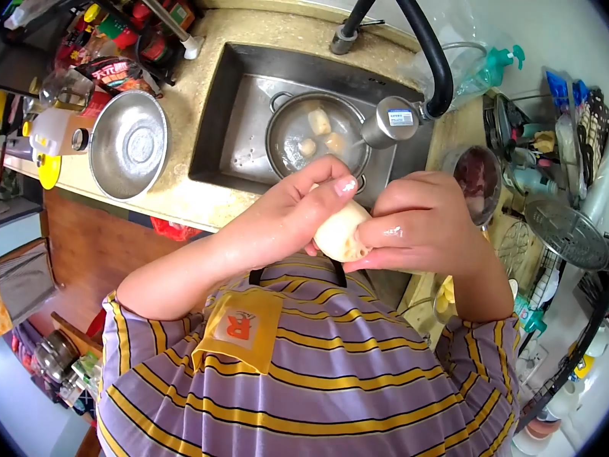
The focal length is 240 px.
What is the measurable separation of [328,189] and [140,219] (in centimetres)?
200.2

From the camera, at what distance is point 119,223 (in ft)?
4.83

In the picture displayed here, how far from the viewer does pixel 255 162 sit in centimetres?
72.1

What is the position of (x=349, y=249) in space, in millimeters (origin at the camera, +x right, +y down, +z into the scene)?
(33, 16, 174)

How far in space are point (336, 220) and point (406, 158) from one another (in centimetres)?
60.9

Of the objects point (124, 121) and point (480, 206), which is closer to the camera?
point (124, 121)

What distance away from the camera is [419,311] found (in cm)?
62.2

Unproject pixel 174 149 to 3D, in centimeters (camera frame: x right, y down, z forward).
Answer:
(-30.5, -18.3, 46.8)

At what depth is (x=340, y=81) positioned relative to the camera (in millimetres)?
567

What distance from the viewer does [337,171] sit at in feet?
0.68

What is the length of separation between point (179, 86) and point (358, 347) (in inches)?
24.31

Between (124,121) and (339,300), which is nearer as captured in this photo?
(339,300)

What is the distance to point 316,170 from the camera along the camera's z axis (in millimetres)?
202

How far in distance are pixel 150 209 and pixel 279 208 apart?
1.602 feet

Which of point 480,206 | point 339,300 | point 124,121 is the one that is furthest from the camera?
point 480,206

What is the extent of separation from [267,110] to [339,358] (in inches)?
27.19

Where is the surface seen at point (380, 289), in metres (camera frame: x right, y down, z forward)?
(0.302, 0.244, 0.884)

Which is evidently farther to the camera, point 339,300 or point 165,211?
point 165,211

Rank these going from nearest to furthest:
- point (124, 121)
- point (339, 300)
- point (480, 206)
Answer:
point (339, 300), point (124, 121), point (480, 206)

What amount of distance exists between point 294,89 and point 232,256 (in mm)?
664

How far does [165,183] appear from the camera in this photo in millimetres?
492

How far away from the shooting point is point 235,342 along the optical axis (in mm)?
192

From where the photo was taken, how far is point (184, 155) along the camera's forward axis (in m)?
0.48
